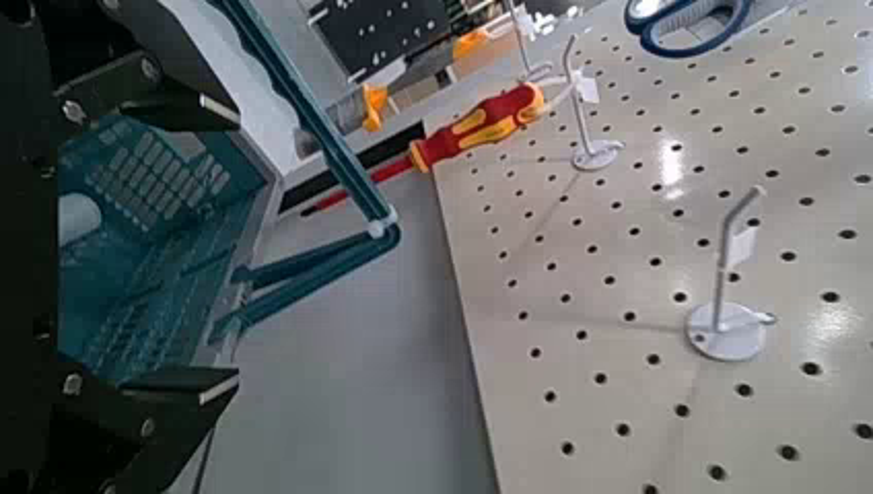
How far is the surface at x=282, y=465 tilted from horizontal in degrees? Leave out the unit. 0
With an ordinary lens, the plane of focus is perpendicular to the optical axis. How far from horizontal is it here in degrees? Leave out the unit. 51
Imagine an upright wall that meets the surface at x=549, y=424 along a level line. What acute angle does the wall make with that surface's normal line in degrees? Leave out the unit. 0
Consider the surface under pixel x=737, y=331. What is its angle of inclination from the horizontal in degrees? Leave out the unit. 6
